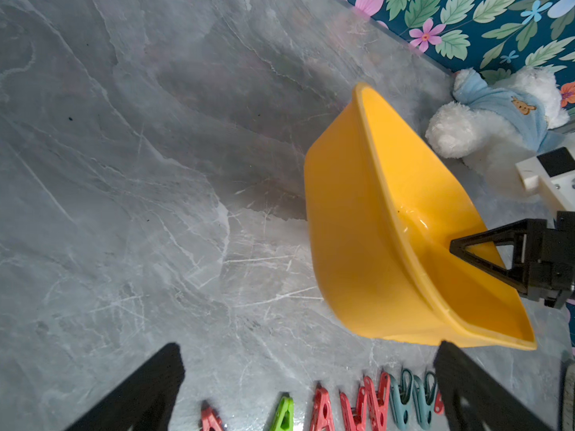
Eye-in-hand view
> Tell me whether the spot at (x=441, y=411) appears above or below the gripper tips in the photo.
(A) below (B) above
A
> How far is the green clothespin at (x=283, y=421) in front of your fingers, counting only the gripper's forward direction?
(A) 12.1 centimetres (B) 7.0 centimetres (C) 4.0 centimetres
B
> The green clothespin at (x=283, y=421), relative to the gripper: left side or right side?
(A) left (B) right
A
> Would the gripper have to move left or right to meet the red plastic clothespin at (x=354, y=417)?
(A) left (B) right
B
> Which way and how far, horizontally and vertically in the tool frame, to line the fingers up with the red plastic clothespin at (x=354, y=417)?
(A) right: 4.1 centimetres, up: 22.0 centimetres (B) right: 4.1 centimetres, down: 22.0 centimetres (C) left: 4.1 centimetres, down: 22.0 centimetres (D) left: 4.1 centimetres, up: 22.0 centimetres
B
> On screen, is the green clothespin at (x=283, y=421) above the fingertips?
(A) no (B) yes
A
